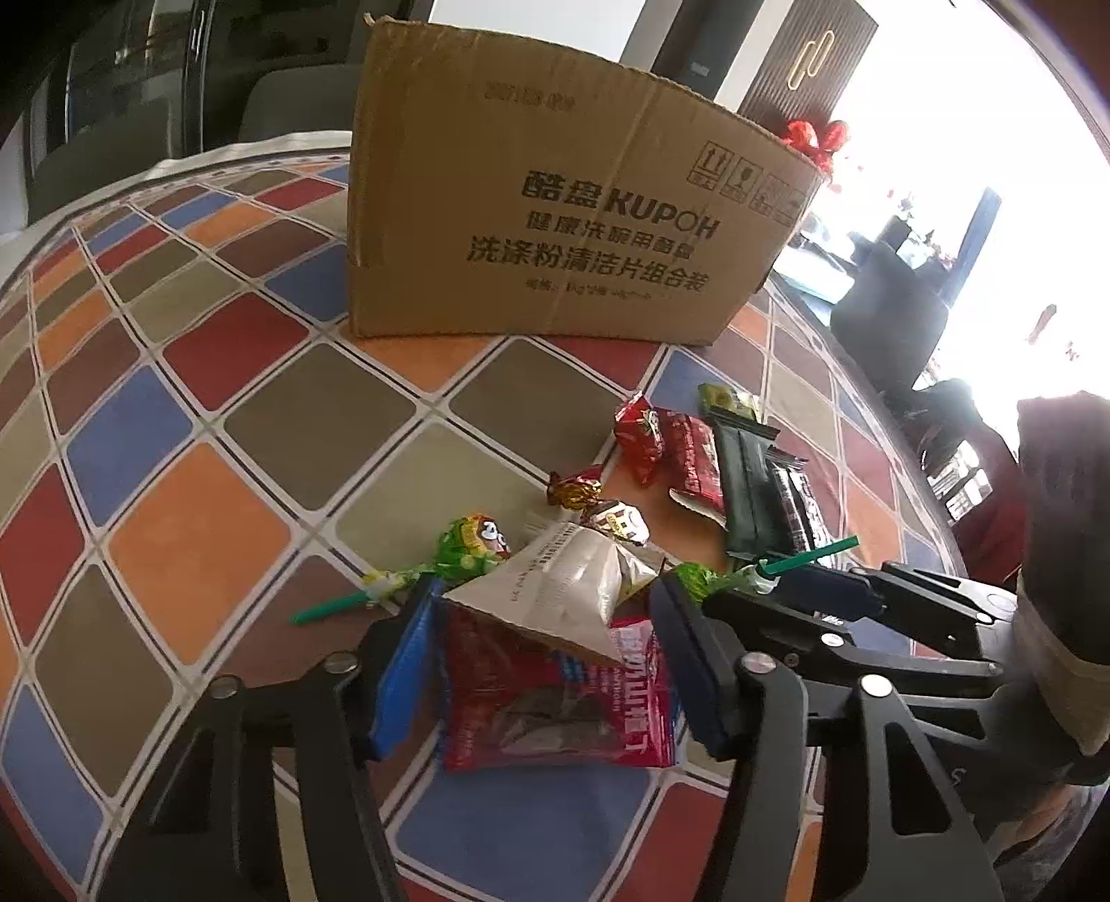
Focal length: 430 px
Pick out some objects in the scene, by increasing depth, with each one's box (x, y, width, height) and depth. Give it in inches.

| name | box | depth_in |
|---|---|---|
| beige snack packet | [445, 522, 211, 143] | 4.1 |
| red snack packet | [443, 606, 232, 164] | 4.4 |
| green wrapped lollipop | [291, 513, 220, 111] | 4.9 |
| brown cardboard box | [348, 19, 474, 325] | 5.3 |
| red snack packet | [614, 393, 51, 93] | 7.0 |
| red snack packet | [659, 409, 66, 107] | 7.3 |
| gray chair | [830, 241, 118, 151] | 36.7 |

